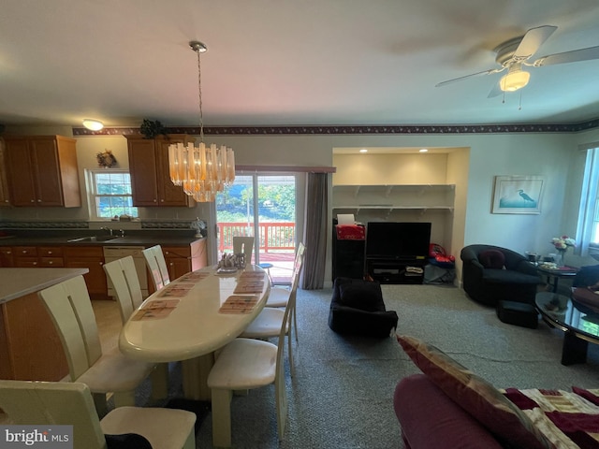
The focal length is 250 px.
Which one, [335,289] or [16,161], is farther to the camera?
[16,161]

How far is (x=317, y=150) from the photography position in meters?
3.86

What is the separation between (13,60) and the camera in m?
1.93

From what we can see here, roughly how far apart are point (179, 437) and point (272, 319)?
115cm

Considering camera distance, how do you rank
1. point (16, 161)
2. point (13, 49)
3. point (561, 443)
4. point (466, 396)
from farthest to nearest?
point (16, 161)
point (13, 49)
point (561, 443)
point (466, 396)

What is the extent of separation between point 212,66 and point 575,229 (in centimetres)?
524

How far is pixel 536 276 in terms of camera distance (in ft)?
10.9

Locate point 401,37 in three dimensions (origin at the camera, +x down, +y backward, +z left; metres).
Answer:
(-1.26, -1.67, -0.69)

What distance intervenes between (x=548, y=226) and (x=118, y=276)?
5.63 m

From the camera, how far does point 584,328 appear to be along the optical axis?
2.04 m

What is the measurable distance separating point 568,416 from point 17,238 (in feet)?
19.9

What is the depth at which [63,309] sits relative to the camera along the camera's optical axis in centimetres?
140

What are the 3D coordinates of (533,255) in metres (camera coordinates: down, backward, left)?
(0.47, -3.70, -3.49)

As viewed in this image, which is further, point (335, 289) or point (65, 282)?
point (335, 289)

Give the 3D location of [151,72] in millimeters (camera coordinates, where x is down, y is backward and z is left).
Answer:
(-1305, -2131, 1273)

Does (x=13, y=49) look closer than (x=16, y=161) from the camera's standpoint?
Yes

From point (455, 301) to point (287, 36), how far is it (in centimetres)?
372

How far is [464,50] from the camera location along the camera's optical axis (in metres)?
1.82

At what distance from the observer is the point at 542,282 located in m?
3.16

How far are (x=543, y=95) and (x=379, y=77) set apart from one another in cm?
195

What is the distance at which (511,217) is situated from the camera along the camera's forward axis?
152 inches

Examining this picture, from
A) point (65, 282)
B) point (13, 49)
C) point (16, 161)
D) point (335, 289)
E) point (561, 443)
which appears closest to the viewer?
point (561, 443)

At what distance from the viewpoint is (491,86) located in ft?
7.97
